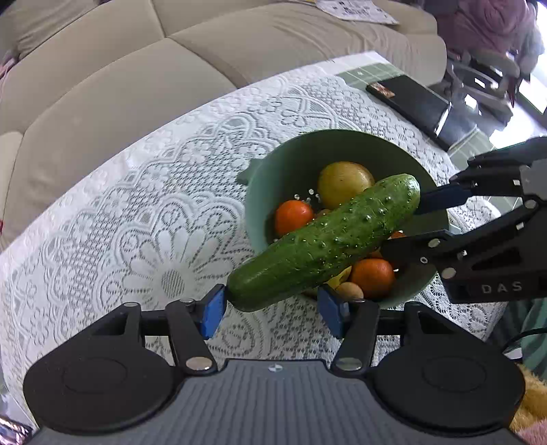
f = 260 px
With fingers that open to 6 cm, is the cucumber too wide for the gripper to close around it? Return JSON.
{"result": false}
Where the green bowl at (291, 169) currently is, that's where the cucumber at (312, 254) should go; what's the move in the camera's left/right, up/down and forward/back directions? (in centimetres) Use signs: + is right and down and forward. Return JSON.
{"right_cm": -0.2, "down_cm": -8.0, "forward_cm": 14.3}
